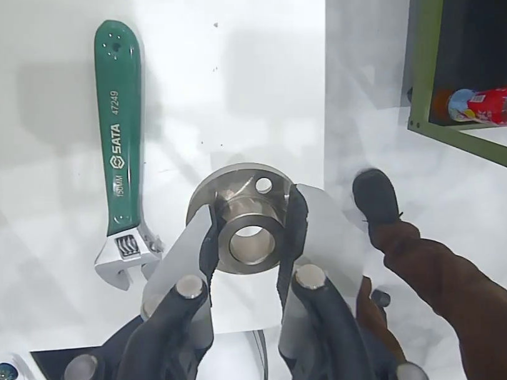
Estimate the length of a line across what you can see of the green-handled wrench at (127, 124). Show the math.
True size: about 15.9 cm
Edge pixels: (127, 26), (128, 287)
Size in the image = sqrt((128 - 127)^2 + (287 - 26)^2) = 261 px
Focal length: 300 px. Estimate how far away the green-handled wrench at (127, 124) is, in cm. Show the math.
Depth = focal length * true size / size in the image = 300 * 15.9 / 261 = 18.3 cm
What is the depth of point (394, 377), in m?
0.067
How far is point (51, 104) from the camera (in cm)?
15.7
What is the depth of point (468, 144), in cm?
51.1
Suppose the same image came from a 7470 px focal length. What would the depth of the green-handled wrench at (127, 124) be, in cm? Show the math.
Depth = focal length * true size / size in the image = 7470 * 15.9 / 261 = 455.1 cm
